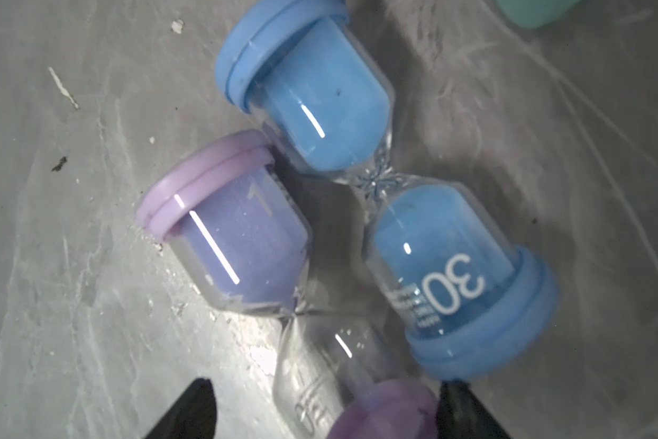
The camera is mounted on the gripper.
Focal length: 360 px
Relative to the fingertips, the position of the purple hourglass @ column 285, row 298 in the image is higher.
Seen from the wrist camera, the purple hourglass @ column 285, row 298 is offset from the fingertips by 1.2 cm left.
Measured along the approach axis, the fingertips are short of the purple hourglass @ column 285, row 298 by 2.0 cm.
